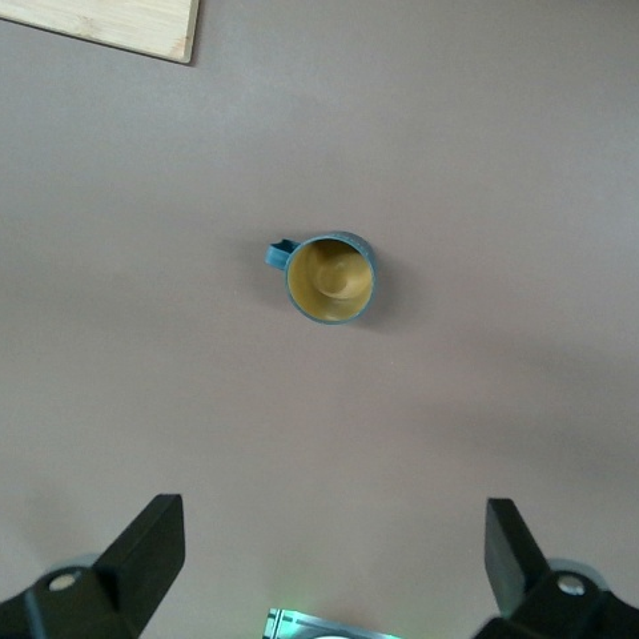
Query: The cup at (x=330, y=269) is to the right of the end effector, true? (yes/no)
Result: no
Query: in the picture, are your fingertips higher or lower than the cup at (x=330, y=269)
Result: In the picture, the fingertips appear lower than the cup at (x=330, y=269).
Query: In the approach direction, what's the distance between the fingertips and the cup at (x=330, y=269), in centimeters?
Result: 41.0 centimeters along the approach axis.
